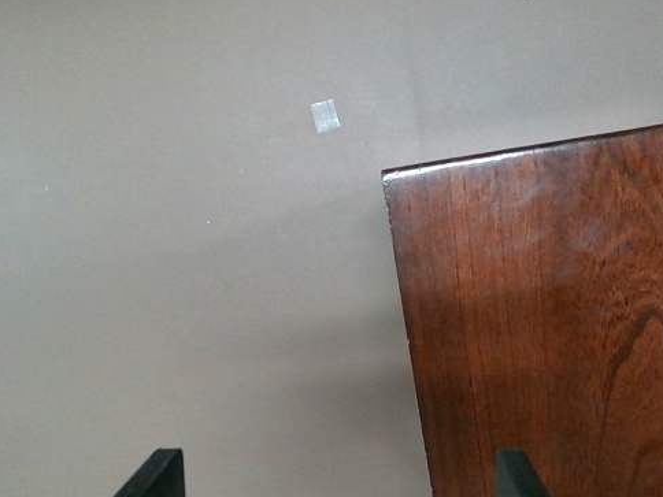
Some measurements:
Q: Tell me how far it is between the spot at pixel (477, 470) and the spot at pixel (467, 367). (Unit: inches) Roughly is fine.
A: 3 inches
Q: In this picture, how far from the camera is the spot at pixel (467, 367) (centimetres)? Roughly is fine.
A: 34 centimetres
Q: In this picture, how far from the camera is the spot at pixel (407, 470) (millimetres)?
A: 561 millimetres
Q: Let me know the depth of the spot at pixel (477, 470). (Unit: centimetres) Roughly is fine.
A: 34 centimetres
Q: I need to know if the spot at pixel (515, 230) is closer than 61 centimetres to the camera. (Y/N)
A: Y
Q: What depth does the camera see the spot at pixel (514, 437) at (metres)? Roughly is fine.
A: 0.34 metres
